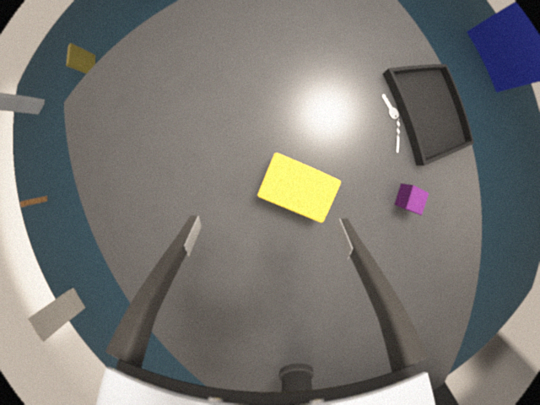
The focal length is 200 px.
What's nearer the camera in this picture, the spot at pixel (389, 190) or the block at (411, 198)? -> Looks like the block at (411, 198).
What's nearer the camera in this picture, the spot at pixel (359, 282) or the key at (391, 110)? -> Looks like the key at (391, 110).
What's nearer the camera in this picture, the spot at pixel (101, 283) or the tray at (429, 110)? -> Looks like the tray at (429, 110).
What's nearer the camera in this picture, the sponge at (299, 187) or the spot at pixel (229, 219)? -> Looks like the sponge at (299, 187).
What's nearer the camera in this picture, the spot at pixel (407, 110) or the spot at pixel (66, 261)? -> Looks like the spot at pixel (407, 110).
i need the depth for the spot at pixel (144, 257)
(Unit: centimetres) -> Its depth is about 34 centimetres.
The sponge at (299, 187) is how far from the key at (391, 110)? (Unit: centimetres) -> Roughly 22 centimetres in a straight line.
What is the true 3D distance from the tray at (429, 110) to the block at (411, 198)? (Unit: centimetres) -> It comes to 19 centimetres.
